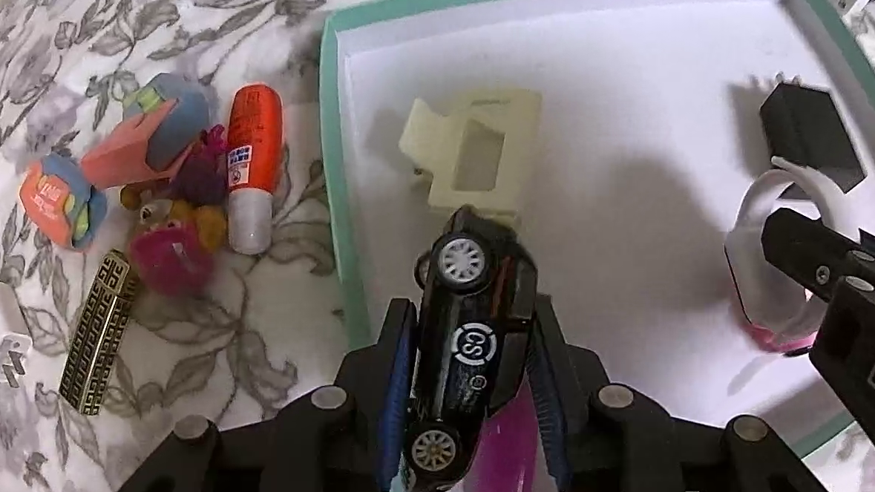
<question>From the camera's view, to catch the orange-capped tube at 254,125 before it topples sideways into the black toy car at 476,276, put the support on its right or left side?
(A) left
(B) right</question>
<answer>(B)</answer>
<question>A shout from the camera bounces off each object. Which of the orange-capped tube at 254,125 or the black toy car at 476,276 sends its echo back slower?
(A) the orange-capped tube
(B) the black toy car</question>
<answer>(A)</answer>
<question>If this photo were flipped horizontally, left to right, would the black toy car at 476,276 be on the left or right side of the orange-capped tube at 254,125?
(A) left
(B) right</question>
<answer>(A)</answer>
<question>A scan reads the image's pixels row by row starting from the top. Which does it reach first, the black toy car at 476,276 or the orange-capped tube at 254,125?
(A) the orange-capped tube
(B) the black toy car</question>
<answer>(A)</answer>
